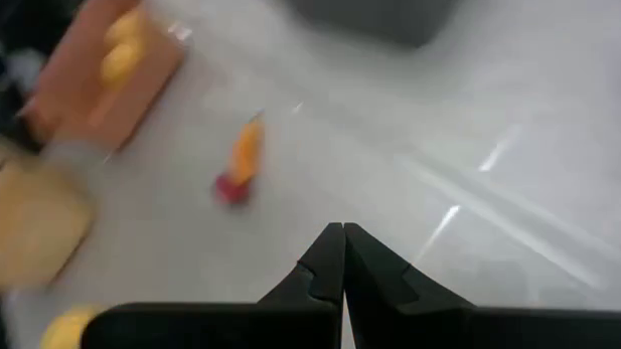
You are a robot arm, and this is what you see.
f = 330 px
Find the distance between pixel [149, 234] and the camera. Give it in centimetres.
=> 36.8 centimetres.
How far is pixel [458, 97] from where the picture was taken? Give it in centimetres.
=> 24.6 centimetres.
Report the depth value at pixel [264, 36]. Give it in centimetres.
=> 37.0 centimetres.
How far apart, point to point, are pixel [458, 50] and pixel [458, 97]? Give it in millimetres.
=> 41 millimetres.
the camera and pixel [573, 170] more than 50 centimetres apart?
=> No.
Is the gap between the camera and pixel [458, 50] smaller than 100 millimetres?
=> No.
